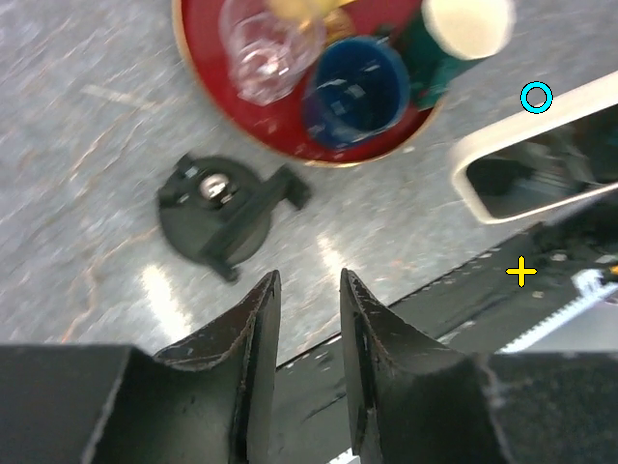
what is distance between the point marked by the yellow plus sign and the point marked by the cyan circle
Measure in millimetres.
Around 224 millimetres.

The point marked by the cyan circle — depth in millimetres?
Around 483 millimetres.

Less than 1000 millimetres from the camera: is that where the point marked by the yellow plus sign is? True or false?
True.

